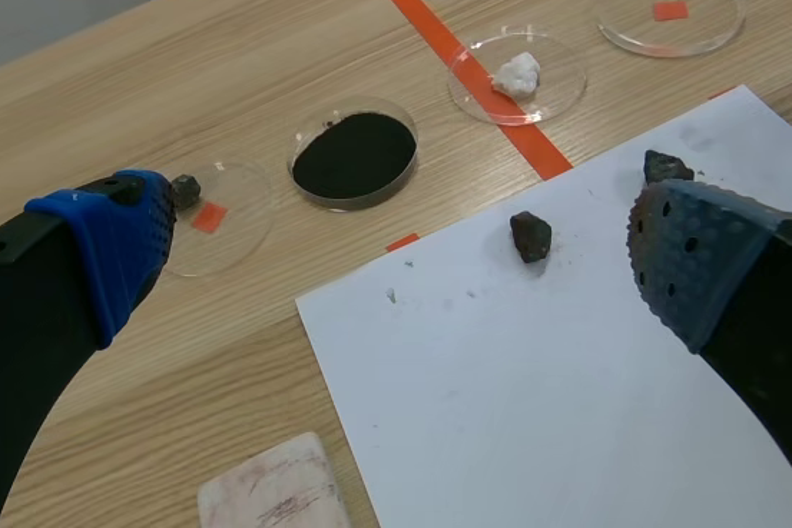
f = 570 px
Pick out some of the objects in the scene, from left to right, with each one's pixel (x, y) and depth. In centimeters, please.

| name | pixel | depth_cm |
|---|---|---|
| clear petri dish | [231, 218] | 37.2 |
| clear petri dish | [353, 153] | 37.5 |
| black powder | [358, 155] | 37.3 |
| white paper sheet | [504, 367] | 27.5 |
| white rock | [519, 77] | 36.9 |
| clear petri dish | [563, 70] | 38.0 |

